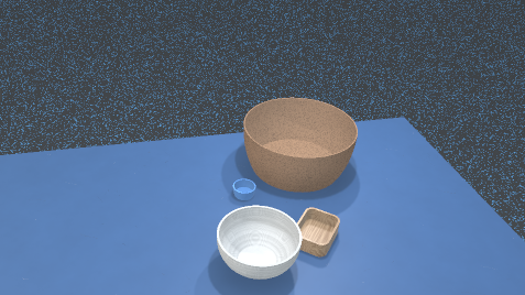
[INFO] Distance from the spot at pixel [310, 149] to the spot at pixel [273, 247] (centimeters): 33.4
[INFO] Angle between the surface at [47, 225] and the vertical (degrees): 90
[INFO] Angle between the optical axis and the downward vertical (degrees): 56
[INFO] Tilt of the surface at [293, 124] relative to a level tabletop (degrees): 75
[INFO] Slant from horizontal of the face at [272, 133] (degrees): 70
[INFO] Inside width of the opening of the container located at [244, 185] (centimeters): 4.1
